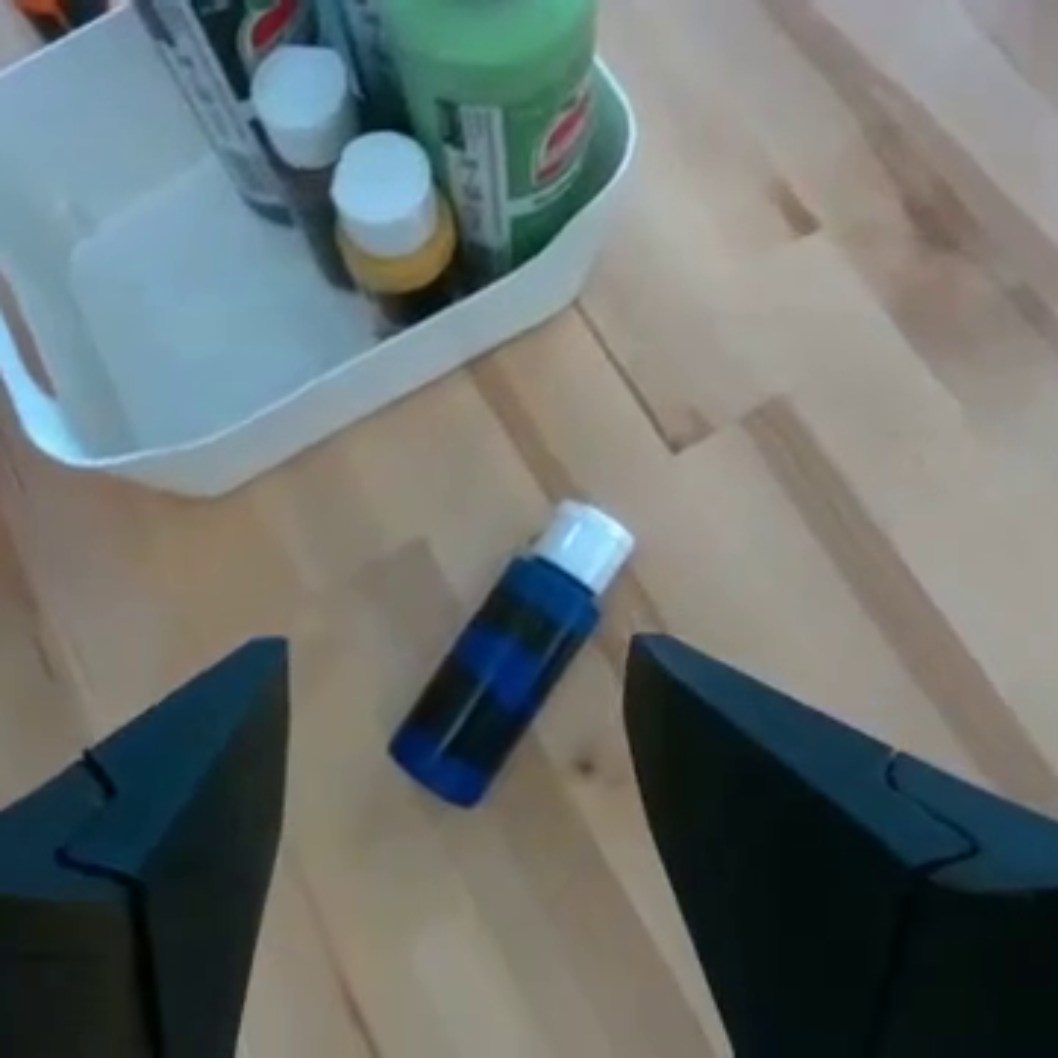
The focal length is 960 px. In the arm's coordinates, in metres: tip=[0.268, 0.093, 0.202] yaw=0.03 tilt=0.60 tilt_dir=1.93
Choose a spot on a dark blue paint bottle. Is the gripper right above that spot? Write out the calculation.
Dark blue paint bottle: at (501, 668)
Where the gripper would land: (565, 708)
Error right in the picture ≈ -0.018 m
Error up in the picture ≈ 0.012 m
Picture right, in the arm's axes = (cos(yaw), sin(yaw)) = (cos(0.03), sin(0.03)) = (1.000, 0.030)
Picture up, in the arm's axes = (-sin(yaw), cos(yaw)) = (-0.030, 1.000)
Move = error right × picture right + error up × picture up = -0.018 × (1.000, 0.030) + 0.012 × (-0.030, 1.000) = (-0.018, 0.011) m
New position = tip + move = (0.268, 0.093) + (-0.018, 0.011) = (0.250, 0.104) m
Distance to move = √((-0.018)² + 0.011²) = 0.021 m
Lined up (within 0.02 m)? 0.021 ≥ 0.02, so no
